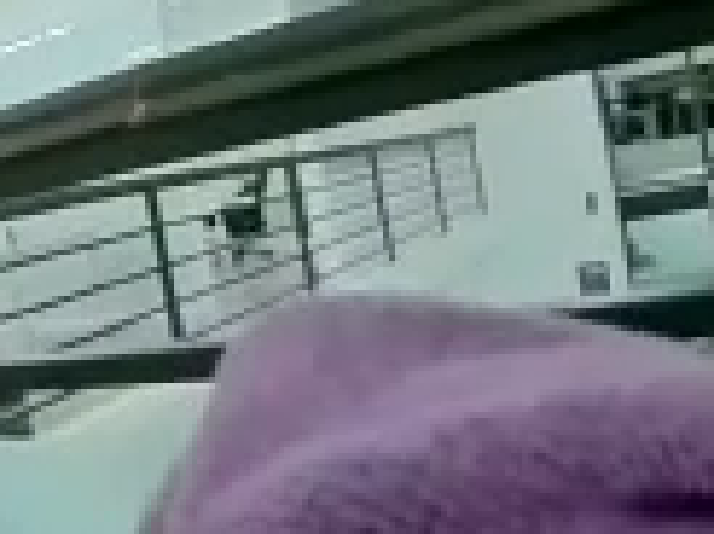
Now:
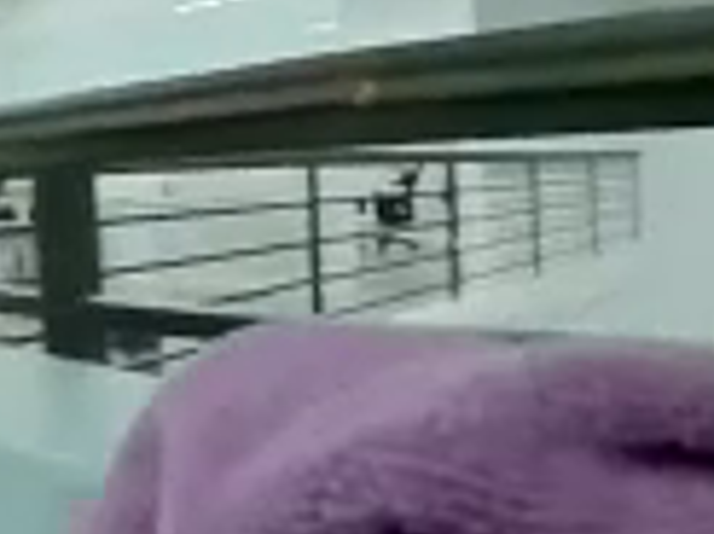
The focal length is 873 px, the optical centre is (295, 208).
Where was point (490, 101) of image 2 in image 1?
[258, 103]
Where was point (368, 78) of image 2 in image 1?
[138, 98]
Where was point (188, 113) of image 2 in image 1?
out of view
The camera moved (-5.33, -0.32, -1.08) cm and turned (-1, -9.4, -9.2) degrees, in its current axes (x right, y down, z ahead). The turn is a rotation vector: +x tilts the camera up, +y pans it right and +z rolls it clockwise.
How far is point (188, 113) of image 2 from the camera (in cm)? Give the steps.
In image 1: out of view, so can't triangulate
Depth ≈ 79.5 cm
